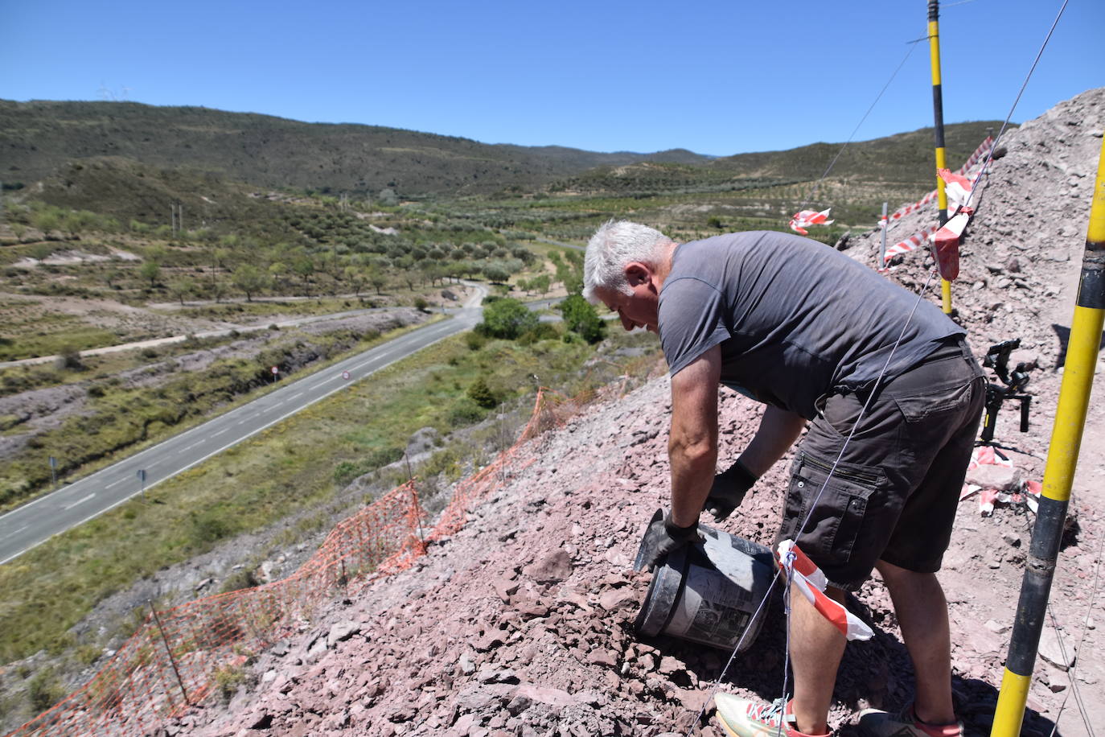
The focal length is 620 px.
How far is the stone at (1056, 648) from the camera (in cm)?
280.3
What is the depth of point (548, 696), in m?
2.43
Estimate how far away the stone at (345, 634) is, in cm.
396.5
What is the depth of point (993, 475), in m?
3.67
